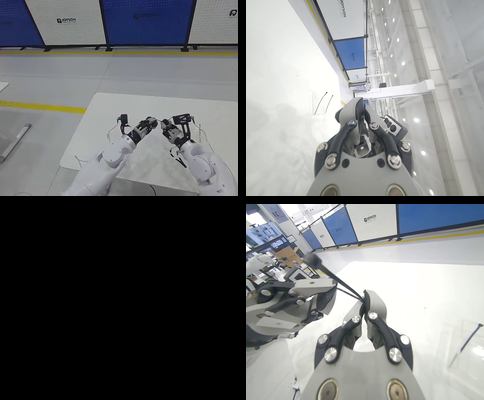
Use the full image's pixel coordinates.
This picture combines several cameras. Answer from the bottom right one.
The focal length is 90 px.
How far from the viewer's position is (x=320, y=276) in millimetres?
2063

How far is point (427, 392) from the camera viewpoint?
0.500ft

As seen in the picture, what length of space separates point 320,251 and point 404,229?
3714 millimetres

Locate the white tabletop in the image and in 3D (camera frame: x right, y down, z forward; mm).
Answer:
[413, 287], at (170, -37, 303)

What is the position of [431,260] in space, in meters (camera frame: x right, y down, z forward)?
(1.023, -0.594, 1.332)

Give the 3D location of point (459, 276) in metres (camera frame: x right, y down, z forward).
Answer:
(0.297, -0.070, 0.269)

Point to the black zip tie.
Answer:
(326, 269)

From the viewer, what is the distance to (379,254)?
196.0 centimetres

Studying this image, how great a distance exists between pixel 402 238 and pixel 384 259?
84.5cm

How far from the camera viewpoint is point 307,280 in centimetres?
11.0

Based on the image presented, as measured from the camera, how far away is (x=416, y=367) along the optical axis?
0.178m

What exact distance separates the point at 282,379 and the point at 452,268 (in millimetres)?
1812

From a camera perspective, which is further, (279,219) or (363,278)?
(279,219)

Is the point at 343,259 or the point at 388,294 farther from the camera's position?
the point at 343,259

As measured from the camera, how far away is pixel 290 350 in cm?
29.7

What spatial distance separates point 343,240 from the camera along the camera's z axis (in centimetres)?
304.2

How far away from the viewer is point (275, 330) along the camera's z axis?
0.128 metres

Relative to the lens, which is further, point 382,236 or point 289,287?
point 382,236

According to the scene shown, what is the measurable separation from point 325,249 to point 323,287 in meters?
4.939
